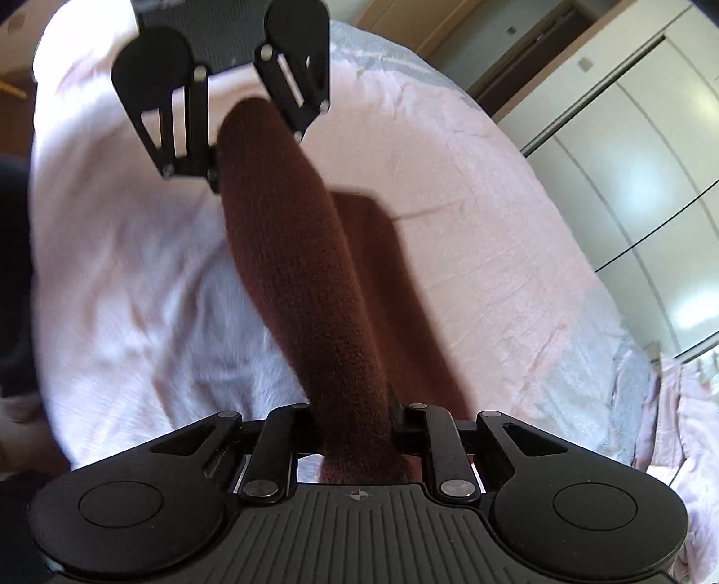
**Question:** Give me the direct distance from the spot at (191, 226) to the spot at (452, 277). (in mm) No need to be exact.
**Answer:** 322

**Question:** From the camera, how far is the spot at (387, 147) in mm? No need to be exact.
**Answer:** 521

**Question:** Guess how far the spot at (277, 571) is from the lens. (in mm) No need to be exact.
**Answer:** 37

